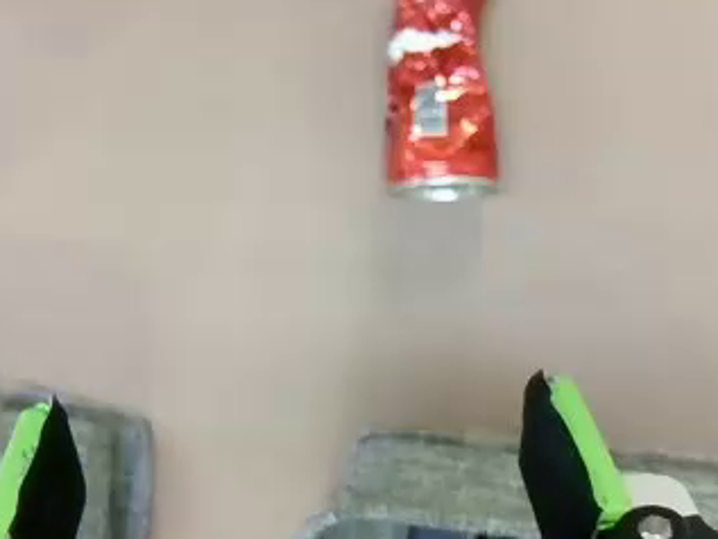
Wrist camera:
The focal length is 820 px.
Query: Give the depth of the red can at (445, 82) relative to the camera.
[1] 35.1 cm
[2] 24.8 cm
Result: [1] 35.1 cm
Query: What's the z-distance of the point at (216, 438) from the camera?
[1] 119.0 cm
[2] 203.6 cm
[3] 69.5 cm
[4] 40.6 cm
Result: [4] 40.6 cm
Query: how far is the red can at (445, 82) from the point at (386, 304) in real life
[1] 11.0 cm
[2] 21.2 cm
Result: [1] 11.0 cm
Query: Estimate how far from the lens the point at (386, 304) is.
[1] 20.7 cm
[2] 39.7 cm
[3] 76.3 cm
Result: [2] 39.7 cm
